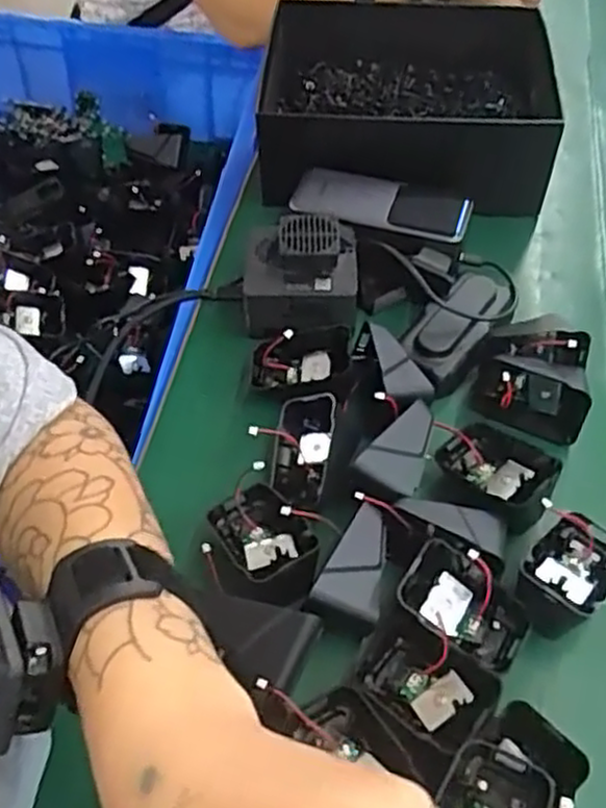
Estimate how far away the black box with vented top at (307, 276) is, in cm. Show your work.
Endpoints: (299, 213), (300, 330)
Actual span ≈ 8.1 cm
Apparent span = √((300 - 299)² + (330 - 213)²) = 117 px
Focal length ≈ 760 px
Distance = focal length · actual span / apparent span = 760 · 8.1 / 117 = 52.6 cm
